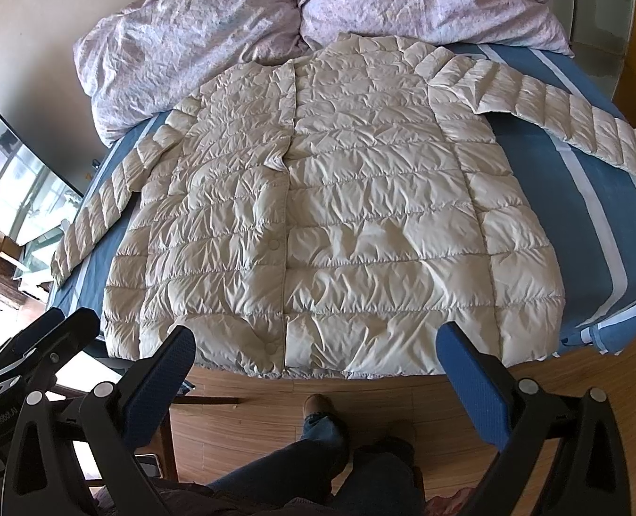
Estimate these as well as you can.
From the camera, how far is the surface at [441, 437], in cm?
approx. 75.5 cm

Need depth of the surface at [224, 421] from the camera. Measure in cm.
approx. 98.1 cm

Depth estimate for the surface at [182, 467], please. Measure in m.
approx. 0.927 m

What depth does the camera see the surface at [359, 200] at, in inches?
approx. 11.1 in

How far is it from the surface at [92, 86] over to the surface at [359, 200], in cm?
approx. 82.2 cm

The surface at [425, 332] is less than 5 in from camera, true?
no

